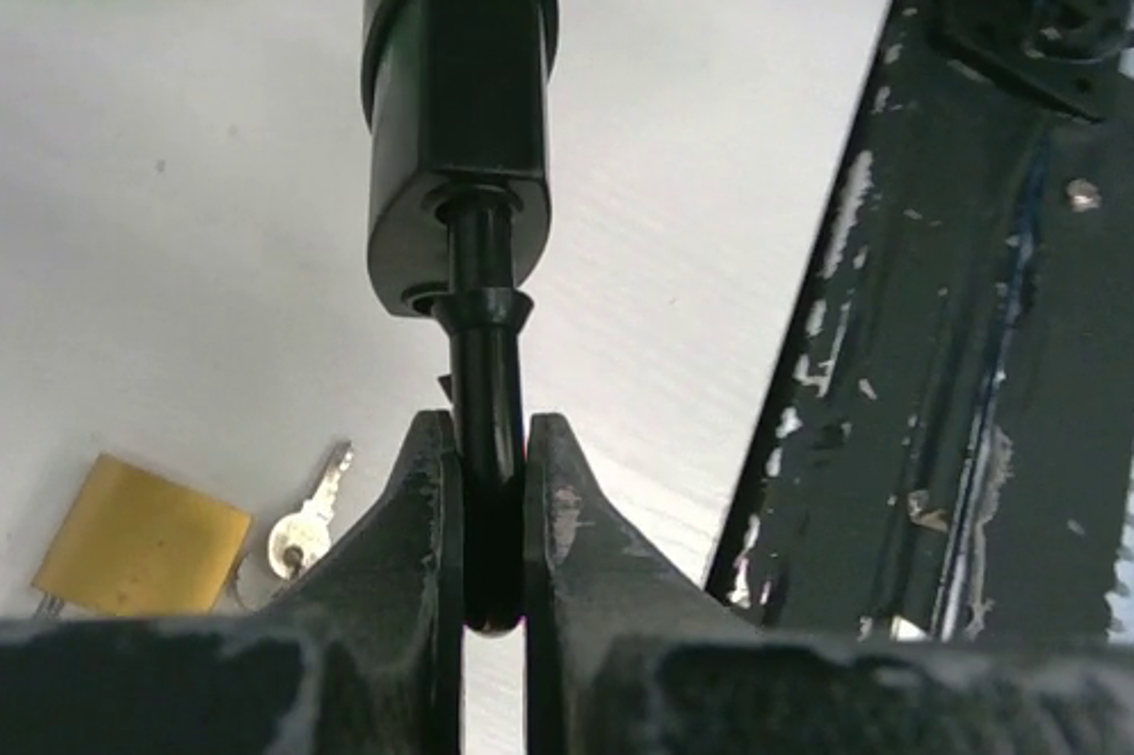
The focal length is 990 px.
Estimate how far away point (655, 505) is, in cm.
25.9
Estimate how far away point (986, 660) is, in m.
0.034
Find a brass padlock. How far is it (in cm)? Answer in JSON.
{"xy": [140, 537], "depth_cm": 21.3}
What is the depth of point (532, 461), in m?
0.118
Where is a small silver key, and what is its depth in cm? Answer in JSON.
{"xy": [309, 521], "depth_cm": 23.2}
